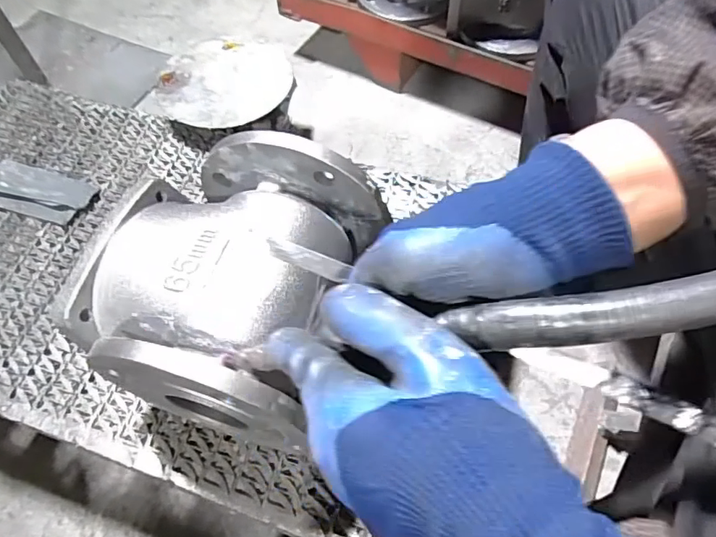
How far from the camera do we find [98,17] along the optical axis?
110.4 centimetres

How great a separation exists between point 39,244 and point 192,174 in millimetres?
184

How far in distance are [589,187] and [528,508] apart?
0.429ft

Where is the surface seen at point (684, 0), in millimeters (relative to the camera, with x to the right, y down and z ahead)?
(161, -133, 251)

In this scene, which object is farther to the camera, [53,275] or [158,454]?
[53,275]

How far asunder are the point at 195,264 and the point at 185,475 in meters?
0.20

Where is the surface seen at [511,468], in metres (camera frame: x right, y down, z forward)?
(0.052, 0.068, 0.172)

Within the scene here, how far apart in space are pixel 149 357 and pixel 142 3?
1.09 meters

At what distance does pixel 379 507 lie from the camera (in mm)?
202

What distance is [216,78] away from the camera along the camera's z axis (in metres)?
0.64

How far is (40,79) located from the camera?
3.112 feet

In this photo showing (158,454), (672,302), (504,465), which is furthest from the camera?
(158,454)

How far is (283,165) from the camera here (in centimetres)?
39.9

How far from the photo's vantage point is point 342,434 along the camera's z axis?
20.1cm

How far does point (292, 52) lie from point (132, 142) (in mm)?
529

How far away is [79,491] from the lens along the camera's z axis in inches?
24.33

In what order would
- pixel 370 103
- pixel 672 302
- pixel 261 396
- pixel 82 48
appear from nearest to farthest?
1. pixel 672 302
2. pixel 261 396
3. pixel 370 103
4. pixel 82 48

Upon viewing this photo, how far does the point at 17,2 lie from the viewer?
1.13 metres

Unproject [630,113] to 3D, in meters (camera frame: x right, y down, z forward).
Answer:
(0.128, -0.072, 0.237)

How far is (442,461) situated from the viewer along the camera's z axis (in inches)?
7.05

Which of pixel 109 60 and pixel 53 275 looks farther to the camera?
pixel 109 60

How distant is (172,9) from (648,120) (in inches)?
45.27

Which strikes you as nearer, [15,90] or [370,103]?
[15,90]
